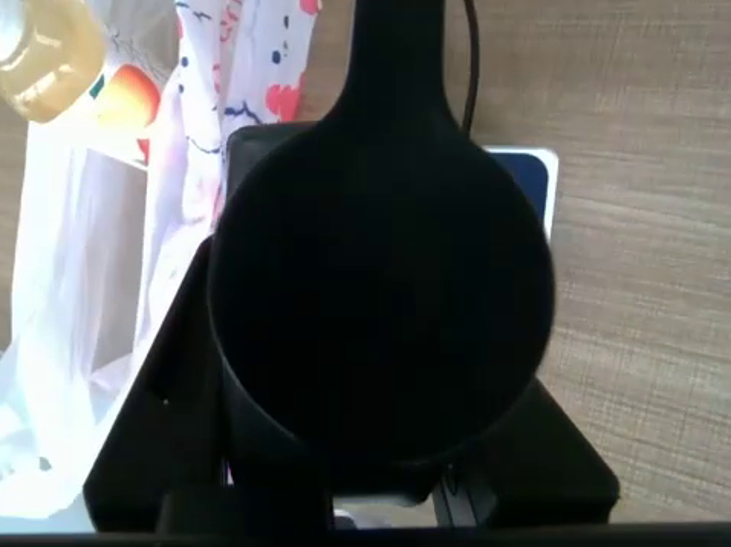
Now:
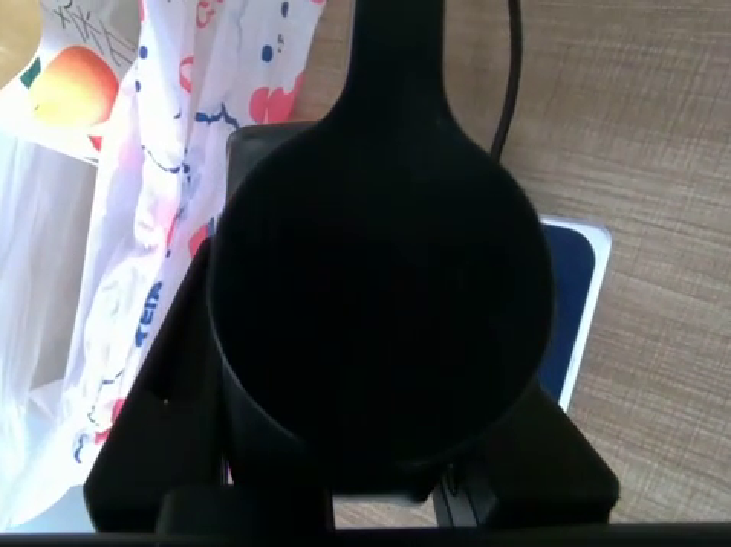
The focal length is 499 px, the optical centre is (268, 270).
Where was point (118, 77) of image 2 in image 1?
[159, 88]
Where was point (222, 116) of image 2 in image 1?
[244, 111]
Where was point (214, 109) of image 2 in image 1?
[238, 105]
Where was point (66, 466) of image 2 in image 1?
hidden
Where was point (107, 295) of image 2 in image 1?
[166, 262]
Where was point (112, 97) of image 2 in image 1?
[156, 104]
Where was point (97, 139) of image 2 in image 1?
[143, 142]
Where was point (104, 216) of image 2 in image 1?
[159, 199]
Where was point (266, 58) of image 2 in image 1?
[276, 61]
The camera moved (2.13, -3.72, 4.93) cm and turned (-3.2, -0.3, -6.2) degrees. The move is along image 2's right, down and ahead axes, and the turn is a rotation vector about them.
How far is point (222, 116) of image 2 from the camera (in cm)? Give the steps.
Same point in image 1: (244, 111)
Lens distortion: small
With the camera's turn undone = (244, 111) rotated by (3.2, 0.3, 6.2) degrees = (265, 78)
Parallax in x = 265 - 222 = 43 px
Pixels from centre = 265 - 268 = -3 px
Depth = (focal length * move right - pixels from centre * move ahead) / parallax = (499 * 2.13 - (-3) * 4.93) / 43 = (1062.87 - (-14.79)) / 43 = 1077.66 / 43 = 25.1 cm
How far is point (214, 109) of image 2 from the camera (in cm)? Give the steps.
Same point in image 1: (238, 105)
Lens distortion: small
With the camera's turn undone = (238, 105) rotated by (3.2, 0.3, 6.2) degrees = (260, 71)
Parallax in x = 260 - 214 = 46 px
Pixels from centre = 260 - 268 = -8 px
Depth = (focal length * move right - pixels from centre * move ahead) / parallax = (499 * 2.13 - (-8) * 4.93) / 46 = (1062.87 - (-39.44)) / 46 = 1102.31 / 46 = 24.0 cm
